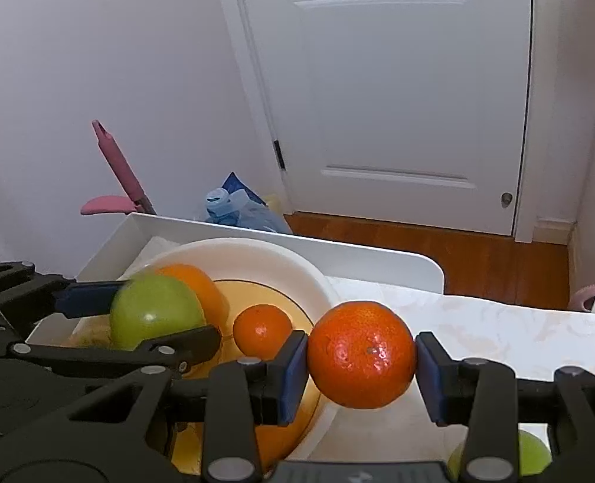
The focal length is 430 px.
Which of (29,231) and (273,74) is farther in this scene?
(273,74)

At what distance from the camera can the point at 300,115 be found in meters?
1.307

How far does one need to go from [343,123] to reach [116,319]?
1157mm

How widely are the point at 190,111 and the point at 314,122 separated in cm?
38.9

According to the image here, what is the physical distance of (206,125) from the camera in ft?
3.906

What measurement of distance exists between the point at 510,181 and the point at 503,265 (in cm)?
26.1

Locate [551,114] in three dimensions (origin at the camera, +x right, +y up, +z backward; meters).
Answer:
(0.645, 0.333, -0.960)

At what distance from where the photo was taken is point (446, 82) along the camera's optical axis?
3.414 ft

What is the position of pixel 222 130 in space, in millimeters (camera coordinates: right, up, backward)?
(-226, 325, -1253)

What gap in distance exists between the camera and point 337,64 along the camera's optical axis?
1137 millimetres

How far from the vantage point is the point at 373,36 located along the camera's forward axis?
3.401ft

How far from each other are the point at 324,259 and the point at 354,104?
996 mm

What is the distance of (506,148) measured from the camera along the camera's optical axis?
109.1 centimetres

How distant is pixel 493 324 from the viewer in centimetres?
26.1

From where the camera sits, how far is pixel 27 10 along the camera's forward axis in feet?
2.016

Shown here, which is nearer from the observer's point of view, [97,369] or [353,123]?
[97,369]

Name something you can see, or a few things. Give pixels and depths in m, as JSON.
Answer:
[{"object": "oranges", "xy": [261, 329], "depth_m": 0.262}, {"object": "apple", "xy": [146, 305], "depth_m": 0.200}, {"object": "tangerine", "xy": [362, 353], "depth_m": 0.123}]

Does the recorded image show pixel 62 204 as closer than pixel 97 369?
No
